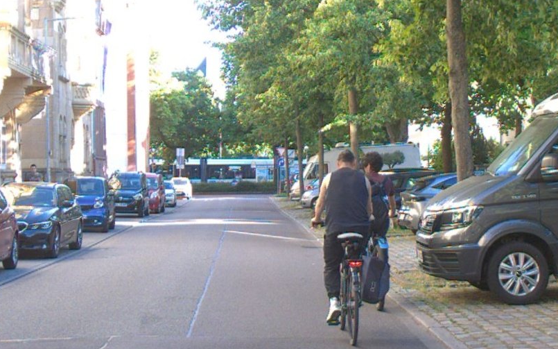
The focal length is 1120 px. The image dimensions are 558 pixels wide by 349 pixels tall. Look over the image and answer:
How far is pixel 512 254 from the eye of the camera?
12722 millimetres

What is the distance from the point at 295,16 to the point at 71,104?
22.0 metres

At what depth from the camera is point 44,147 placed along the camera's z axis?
4387cm

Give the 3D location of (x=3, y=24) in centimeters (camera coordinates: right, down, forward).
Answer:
(-730, -379, 2962)

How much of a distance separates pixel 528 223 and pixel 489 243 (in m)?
0.49

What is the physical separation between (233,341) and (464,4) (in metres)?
8.30

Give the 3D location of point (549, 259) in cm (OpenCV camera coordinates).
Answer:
(310, 92, 1284)

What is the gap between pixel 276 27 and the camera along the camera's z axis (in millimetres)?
28469

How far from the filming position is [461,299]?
13.7m

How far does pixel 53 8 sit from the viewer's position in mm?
43852

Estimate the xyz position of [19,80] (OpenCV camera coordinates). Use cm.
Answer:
(-757, -260, 3249)

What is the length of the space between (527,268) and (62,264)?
37.9 ft

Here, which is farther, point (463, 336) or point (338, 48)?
point (338, 48)

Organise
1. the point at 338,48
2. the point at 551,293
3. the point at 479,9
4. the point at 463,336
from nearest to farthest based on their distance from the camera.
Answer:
the point at 463,336, the point at 551,293, the point at 479,9, the point at 338,48

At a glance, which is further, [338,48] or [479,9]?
[338,48]

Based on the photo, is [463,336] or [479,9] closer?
[463,336]

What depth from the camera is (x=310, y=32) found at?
25271mm

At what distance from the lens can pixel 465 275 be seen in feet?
42.3

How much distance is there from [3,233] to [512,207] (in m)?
8.89

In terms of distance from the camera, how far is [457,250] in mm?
12994

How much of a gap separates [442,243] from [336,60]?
12.7 m

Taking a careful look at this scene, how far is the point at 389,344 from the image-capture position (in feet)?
33.9

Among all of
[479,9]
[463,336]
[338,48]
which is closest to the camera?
[463,336]
